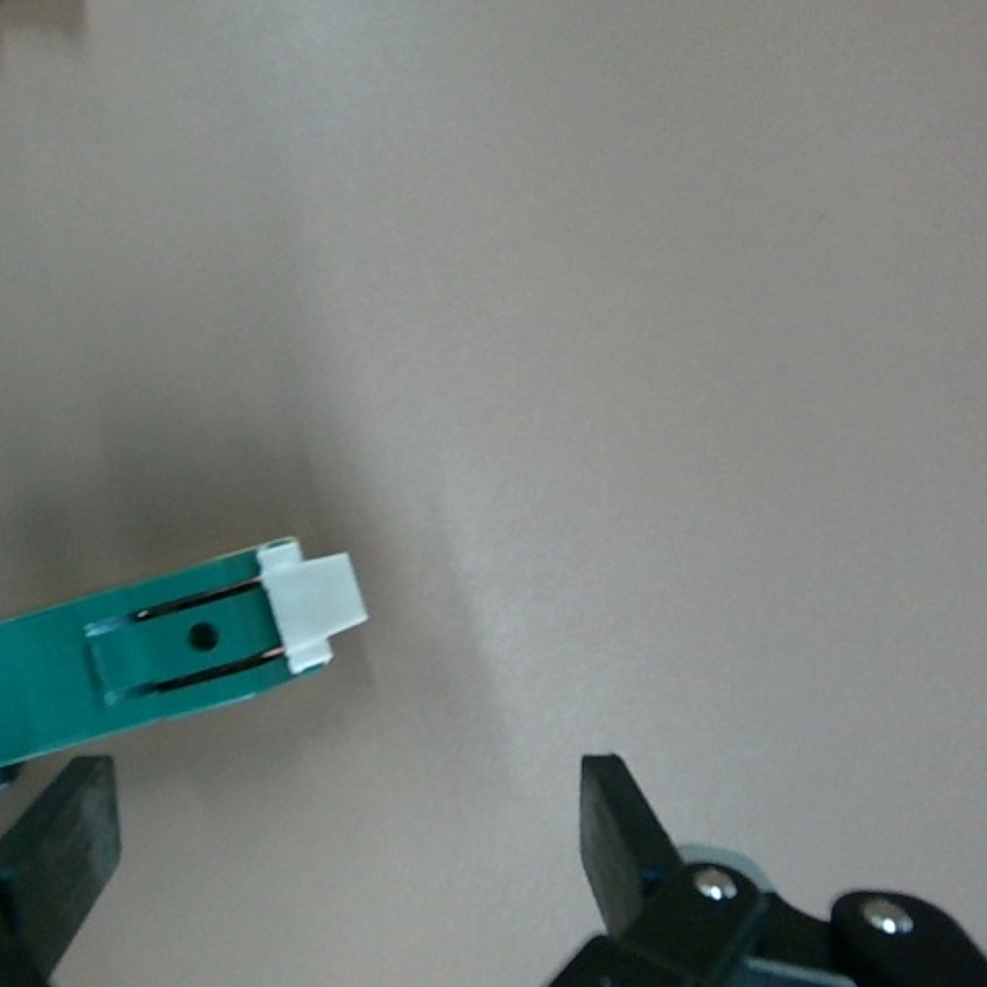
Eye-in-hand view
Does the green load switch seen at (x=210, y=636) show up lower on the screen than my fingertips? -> No
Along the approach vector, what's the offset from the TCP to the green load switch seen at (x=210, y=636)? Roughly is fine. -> About 8 cm
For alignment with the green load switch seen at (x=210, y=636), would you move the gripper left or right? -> Left
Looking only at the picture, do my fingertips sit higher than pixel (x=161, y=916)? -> Yes
